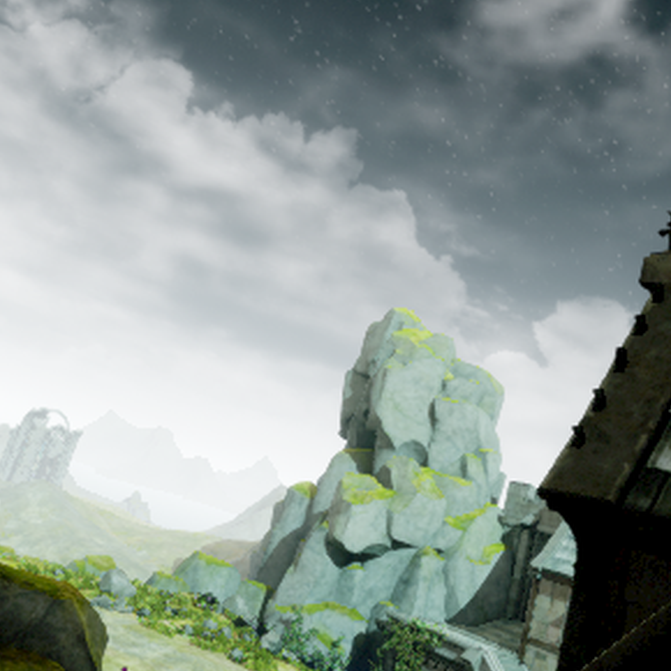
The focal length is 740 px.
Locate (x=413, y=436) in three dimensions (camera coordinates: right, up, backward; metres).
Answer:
(4.46, -5.72, -42.42)

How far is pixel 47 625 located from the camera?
15.5 meters

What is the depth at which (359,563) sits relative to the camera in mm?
38545

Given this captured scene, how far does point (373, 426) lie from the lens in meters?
43.5

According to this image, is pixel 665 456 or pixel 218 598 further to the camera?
pixel 218 598

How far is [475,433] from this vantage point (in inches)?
1662

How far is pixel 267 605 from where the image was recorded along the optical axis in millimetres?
38259

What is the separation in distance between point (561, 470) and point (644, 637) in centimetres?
192

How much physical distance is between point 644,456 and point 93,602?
94.0 feet

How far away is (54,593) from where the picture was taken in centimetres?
1584

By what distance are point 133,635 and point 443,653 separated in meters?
13.1

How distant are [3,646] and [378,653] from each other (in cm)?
2306

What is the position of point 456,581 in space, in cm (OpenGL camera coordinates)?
(608, -1225, -3713)

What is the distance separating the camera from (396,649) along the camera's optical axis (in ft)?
111

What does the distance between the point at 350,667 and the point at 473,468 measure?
1225 centimetres

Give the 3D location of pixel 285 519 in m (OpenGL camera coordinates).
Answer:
(-2.97, -11.09, -45.02)

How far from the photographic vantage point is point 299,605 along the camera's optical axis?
37151 mm

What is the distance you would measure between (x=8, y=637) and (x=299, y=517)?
3037 centimetres

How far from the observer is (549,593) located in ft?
106
